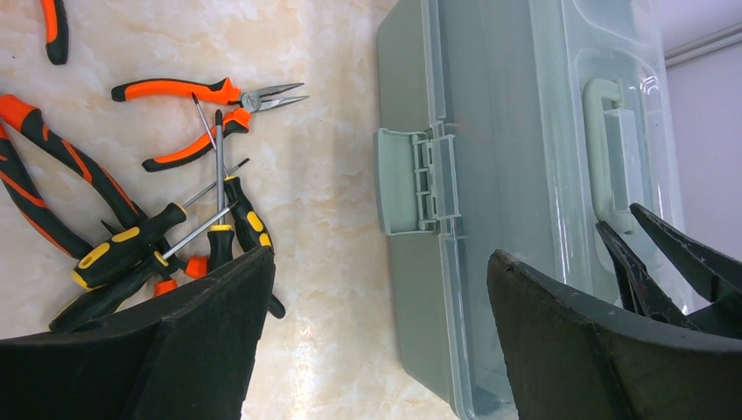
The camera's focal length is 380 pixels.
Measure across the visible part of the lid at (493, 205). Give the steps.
Physical size ≈ 24.4 cm
Edge pixels: (379, 218), (678, 184)
Apparent size = √((678 - 379)² + (218 - 184)²) = 301 px
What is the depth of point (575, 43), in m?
0.270
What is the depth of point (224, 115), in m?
0.332
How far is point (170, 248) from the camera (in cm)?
29.2
